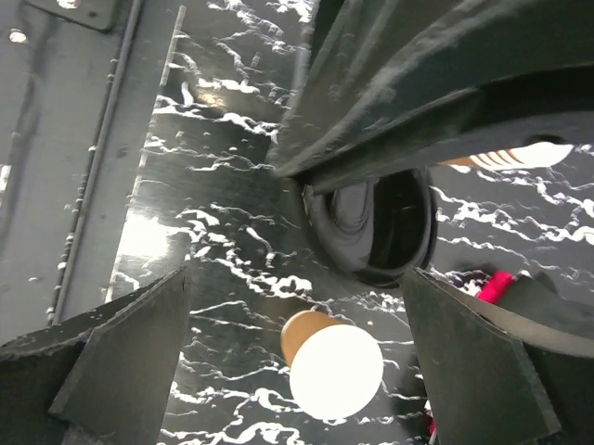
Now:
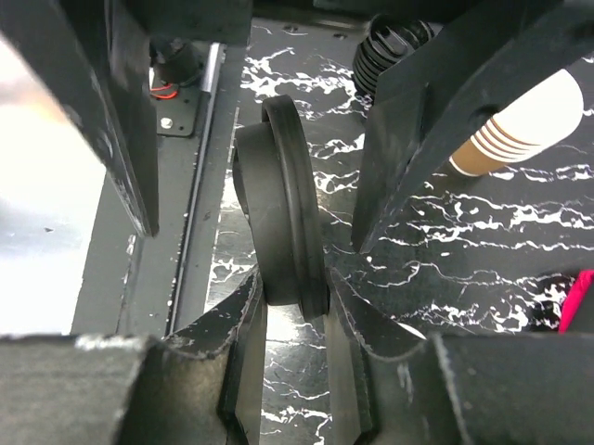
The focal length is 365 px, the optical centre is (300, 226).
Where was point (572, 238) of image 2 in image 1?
[496, 239]
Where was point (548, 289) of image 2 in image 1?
[467, 283]
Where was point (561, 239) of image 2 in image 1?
[489, 239]
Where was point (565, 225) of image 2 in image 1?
[494, 226]
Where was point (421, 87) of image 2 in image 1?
moved
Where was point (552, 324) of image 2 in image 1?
hidden
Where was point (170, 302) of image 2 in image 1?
[62, 264]
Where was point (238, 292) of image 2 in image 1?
on the gripper
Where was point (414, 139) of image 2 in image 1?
moved
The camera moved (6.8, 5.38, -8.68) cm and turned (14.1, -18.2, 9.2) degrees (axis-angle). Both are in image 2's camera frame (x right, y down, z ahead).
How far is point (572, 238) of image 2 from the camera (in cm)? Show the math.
Same point in image 1: (496, 239)
Lens distortion: small
Corrected for the turn = (496, 239) rotated by (-14.1, 18.2, -9.2) degrees = (703, 295)
Parallax in x = 703 - 572 = 131 px
Pixels from centre = 703 - 300 = 403 px
Depth = (focal length × move right - pixels from centre × move ahead) / parallax = (365 × 6.8 - 403 × (-8.68)) / 131 = (2482 - (-3498.04)) / 131 = 5980.04 / 131 = 45.6 cm
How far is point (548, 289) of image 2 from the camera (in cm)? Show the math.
Same point in image 1: (467, 283)
Lens distortion: small
Corrected for the turn = (467, 283) rotated by (-14.1, 18.2, -9.2) degrees = (678, 360)
Parallax in x = 678 - 548 = 130 px
Pixels from centre = 678 - 300 = 378 px
Depth = (focal length × move right - pixels from centre × move ahead) / parallax = (365 × 6.8 - 378 × (-8.68)) / 130 = (2482 - (-3281.04)) / 130 = 5763.04 / 130 = 44.3 cm
